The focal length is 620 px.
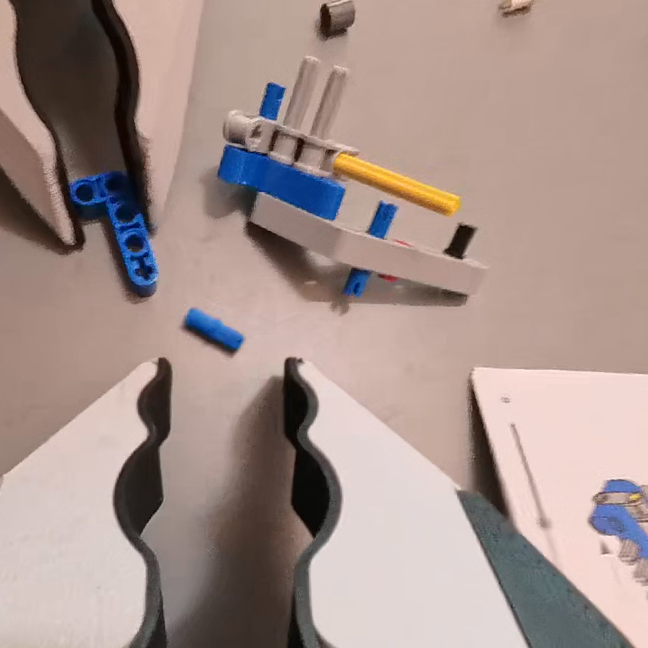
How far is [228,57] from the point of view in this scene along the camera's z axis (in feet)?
0.614

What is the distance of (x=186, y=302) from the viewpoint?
159 millimetres

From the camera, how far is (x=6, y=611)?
0.064 meters

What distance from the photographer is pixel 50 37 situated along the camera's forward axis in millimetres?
173

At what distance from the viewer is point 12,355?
14.2 cm

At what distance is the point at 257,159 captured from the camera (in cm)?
16.2
